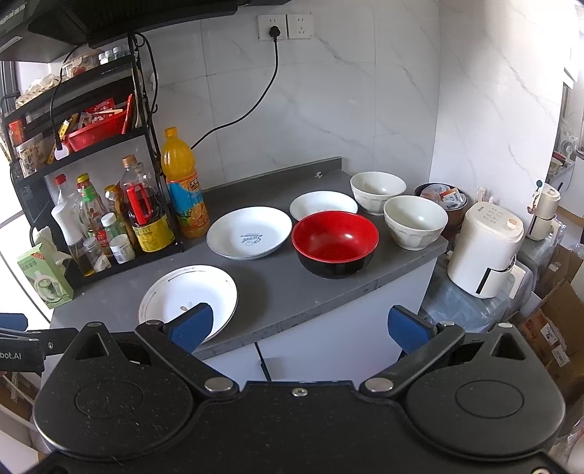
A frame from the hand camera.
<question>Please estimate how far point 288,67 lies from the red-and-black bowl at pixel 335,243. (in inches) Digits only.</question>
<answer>21.8</answer>
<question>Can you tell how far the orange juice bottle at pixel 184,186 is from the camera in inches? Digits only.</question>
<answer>22.9</answer>
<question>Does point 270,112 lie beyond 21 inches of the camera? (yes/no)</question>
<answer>Yes</answer>
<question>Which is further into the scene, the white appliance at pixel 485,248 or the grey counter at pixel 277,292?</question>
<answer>white appliance</answer>
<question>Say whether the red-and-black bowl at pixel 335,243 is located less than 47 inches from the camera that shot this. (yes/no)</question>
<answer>Yes</answer>
